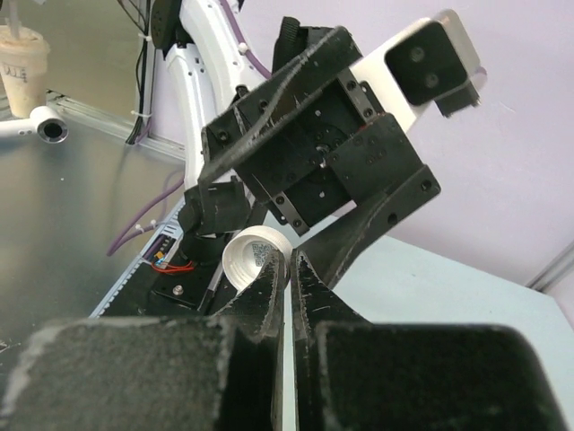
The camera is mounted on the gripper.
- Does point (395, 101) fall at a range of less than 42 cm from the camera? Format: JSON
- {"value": true}
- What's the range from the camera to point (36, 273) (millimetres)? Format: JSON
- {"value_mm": 461}
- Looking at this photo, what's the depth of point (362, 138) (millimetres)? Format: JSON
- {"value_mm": 212}
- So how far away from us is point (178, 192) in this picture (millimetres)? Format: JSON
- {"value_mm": 682}
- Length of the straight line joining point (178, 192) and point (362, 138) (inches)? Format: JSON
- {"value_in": 21.2}
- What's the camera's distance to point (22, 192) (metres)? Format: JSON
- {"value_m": 0.561}
